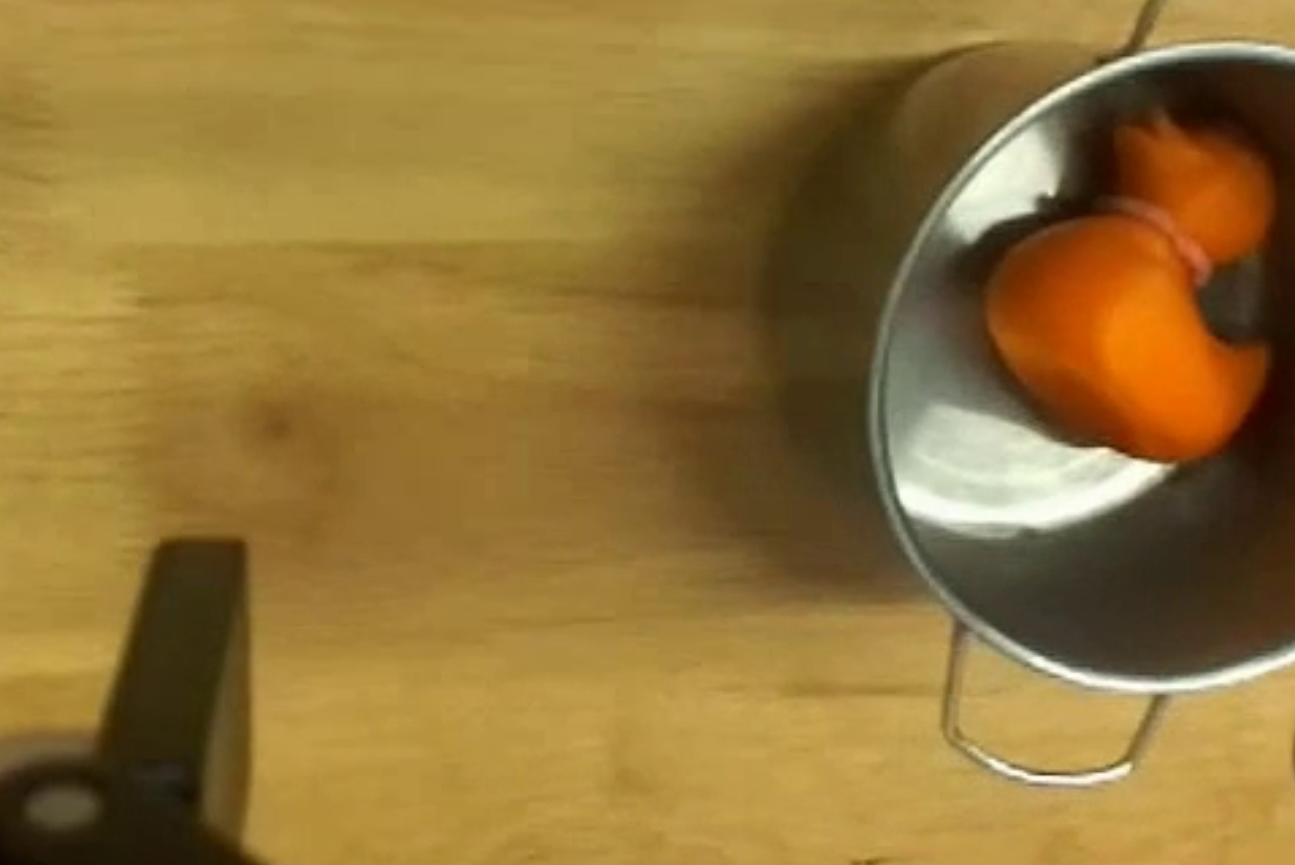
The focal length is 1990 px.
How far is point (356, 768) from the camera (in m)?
0.37
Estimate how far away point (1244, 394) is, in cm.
33.8
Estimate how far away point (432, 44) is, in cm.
33.8
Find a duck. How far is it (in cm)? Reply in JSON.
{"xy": [1139, 380], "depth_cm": 32.6}
